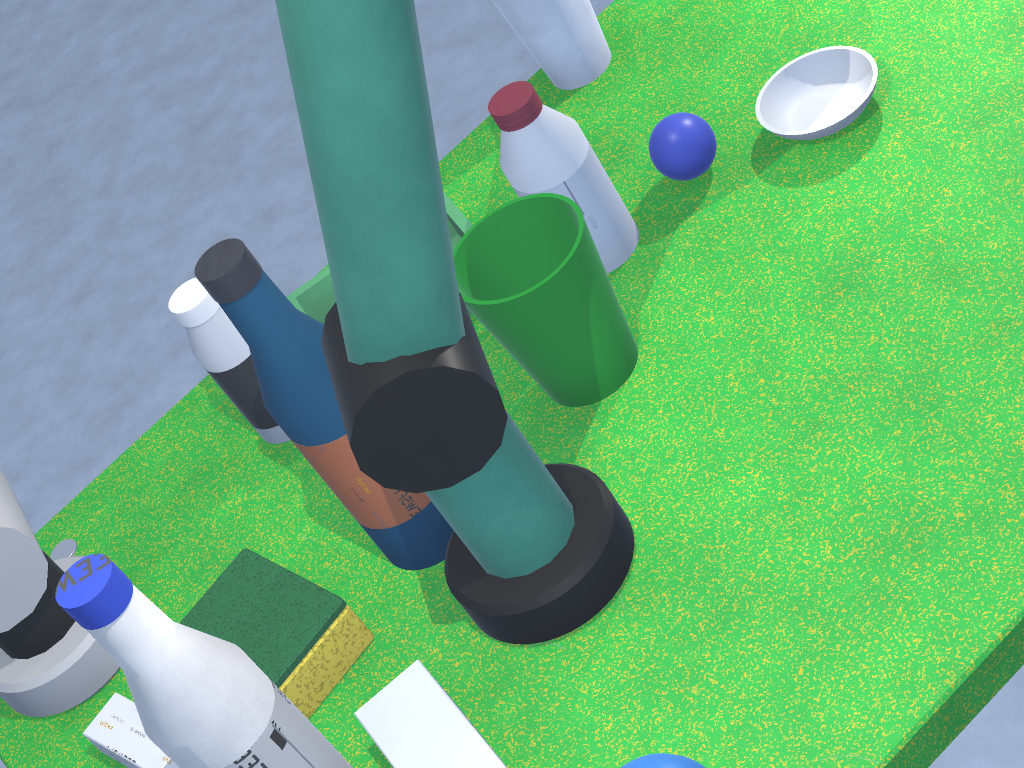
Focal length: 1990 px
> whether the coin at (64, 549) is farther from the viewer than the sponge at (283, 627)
Yes.
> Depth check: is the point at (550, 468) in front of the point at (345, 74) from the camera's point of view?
No.
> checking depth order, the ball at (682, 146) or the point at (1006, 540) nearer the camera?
The point at (1006, 540).
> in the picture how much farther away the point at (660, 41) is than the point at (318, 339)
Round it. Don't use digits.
Thirty-four centimetres.
